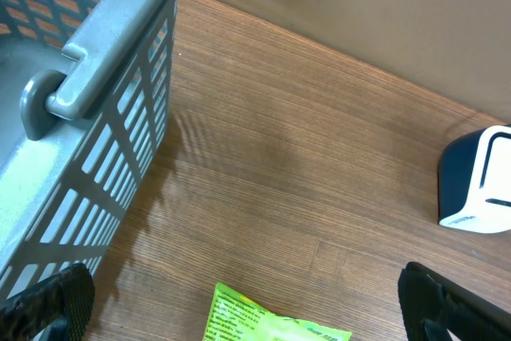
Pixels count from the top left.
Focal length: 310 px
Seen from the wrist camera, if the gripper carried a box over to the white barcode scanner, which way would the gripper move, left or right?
right
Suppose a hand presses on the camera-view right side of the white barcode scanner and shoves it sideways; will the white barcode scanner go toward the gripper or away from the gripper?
toward the gripper
